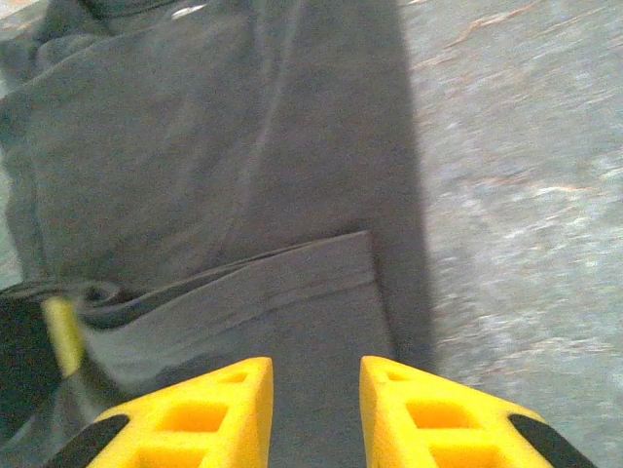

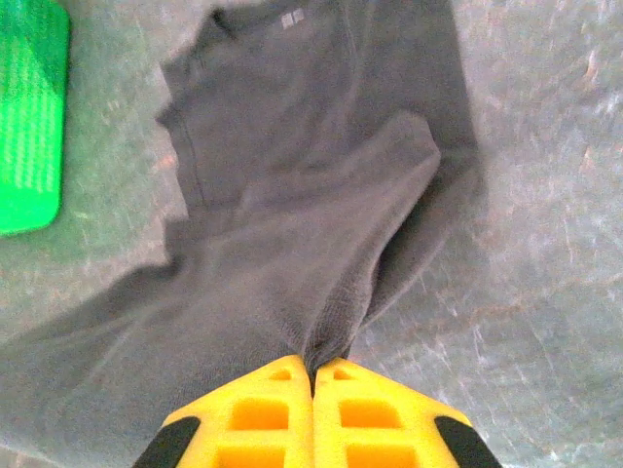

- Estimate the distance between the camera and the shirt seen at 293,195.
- 30 centimetres.
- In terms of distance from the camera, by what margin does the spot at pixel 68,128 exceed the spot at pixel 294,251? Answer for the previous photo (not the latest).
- 7 centimetres.
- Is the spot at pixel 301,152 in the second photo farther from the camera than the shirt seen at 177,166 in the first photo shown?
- Yes.
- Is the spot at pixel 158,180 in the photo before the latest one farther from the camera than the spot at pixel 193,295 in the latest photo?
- No.
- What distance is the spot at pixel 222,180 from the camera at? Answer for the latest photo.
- 34 centimetres.
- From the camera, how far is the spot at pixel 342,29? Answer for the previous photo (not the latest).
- 20 centimetres.
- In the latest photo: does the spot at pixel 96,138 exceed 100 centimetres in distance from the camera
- No.
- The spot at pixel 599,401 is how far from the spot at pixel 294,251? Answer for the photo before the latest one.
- 14 centimetres.
